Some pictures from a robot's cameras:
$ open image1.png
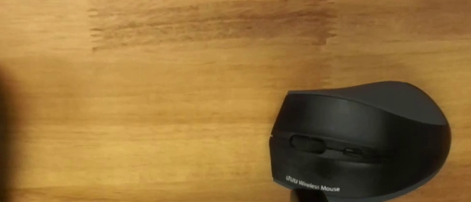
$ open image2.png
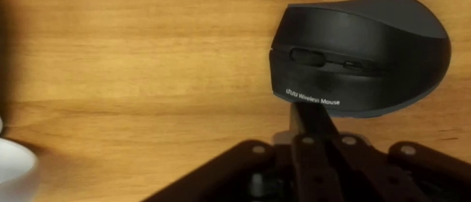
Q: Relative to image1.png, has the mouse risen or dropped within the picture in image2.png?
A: risen
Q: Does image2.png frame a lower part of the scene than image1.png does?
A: yes
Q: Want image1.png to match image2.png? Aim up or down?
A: down
